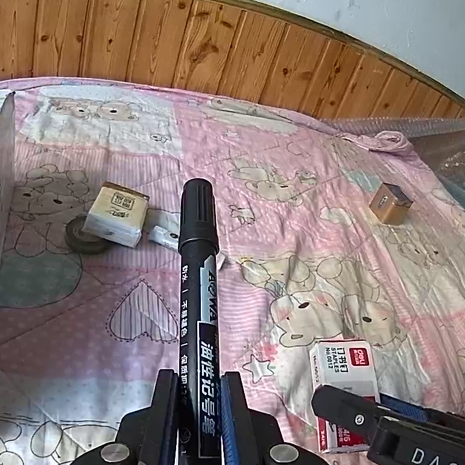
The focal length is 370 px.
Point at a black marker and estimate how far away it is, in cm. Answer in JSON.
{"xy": [199, 430], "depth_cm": 10.9}
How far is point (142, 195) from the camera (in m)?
0.395
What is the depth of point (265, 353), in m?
0.324
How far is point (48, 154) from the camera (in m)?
0.447
